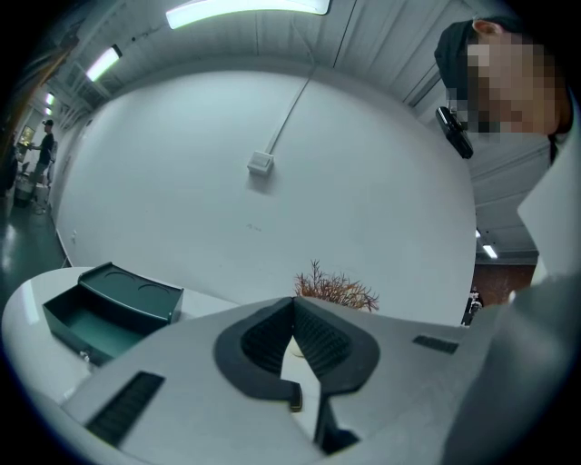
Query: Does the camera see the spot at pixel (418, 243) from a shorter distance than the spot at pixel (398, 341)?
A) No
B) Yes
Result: A
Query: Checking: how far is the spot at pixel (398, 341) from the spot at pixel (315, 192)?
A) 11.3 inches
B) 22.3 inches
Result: B
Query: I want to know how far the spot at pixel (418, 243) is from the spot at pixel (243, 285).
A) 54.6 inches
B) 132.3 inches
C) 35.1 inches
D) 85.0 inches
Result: C
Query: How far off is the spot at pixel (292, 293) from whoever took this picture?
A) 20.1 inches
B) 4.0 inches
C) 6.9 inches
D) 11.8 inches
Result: A
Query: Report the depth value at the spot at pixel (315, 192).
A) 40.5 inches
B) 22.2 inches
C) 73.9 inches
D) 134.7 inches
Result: B
